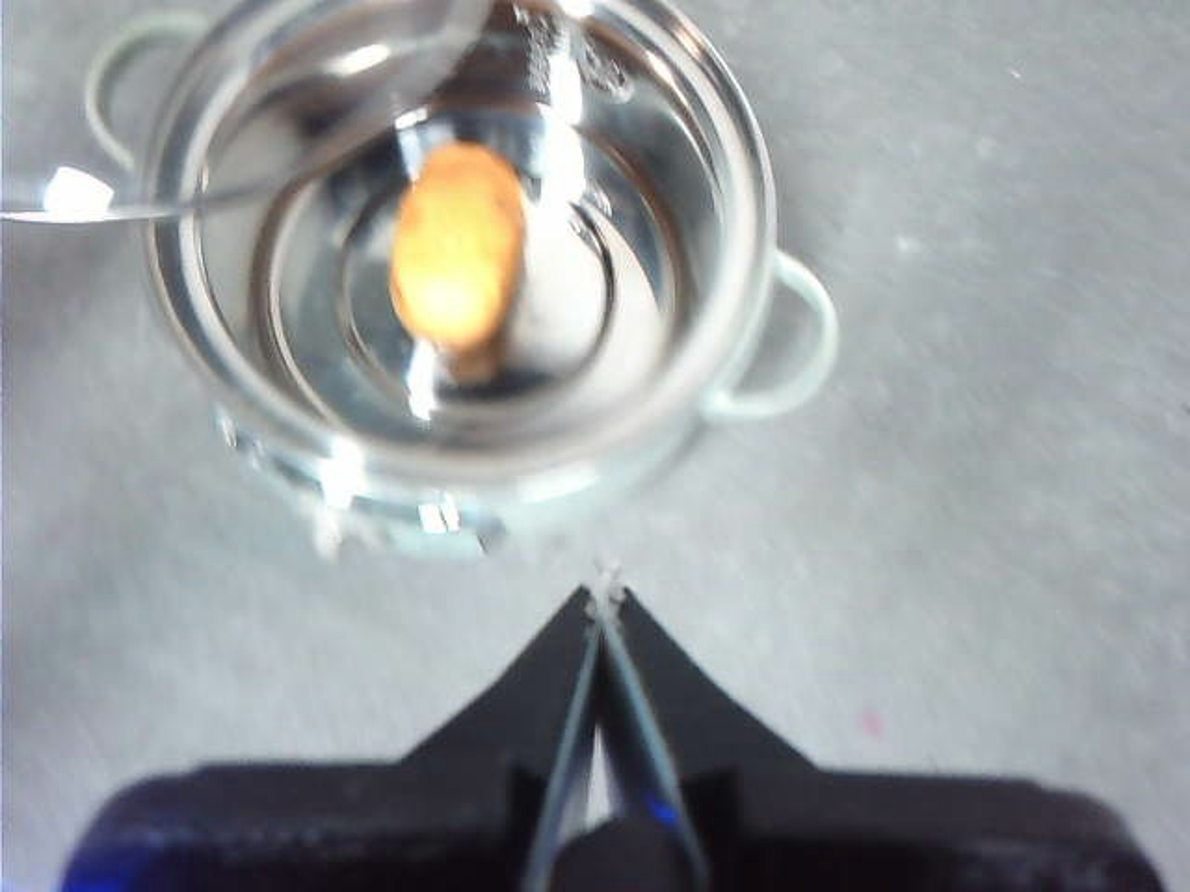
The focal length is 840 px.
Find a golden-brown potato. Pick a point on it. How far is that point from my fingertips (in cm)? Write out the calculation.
Where the fingertips would meet: at (608, 605), depth ≈ 13.4 cm
Golden-brown potato: at (458, 242), depth ≈ 35.0 cm
Ahead = object depth − fingertip depth = 35.0 − 13.4 = 21.6 cm
Right of the fingertips ≈ -6.3 cm
Down from the fingertips ≈ -11.0 cm
Distance = √(ahead² + right² + down²) = √(21.6² + (-6.3)² + (-11.0)²) = 25.0 cm
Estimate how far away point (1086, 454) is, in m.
0.463
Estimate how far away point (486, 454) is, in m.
0.306
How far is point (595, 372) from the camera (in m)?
0.426
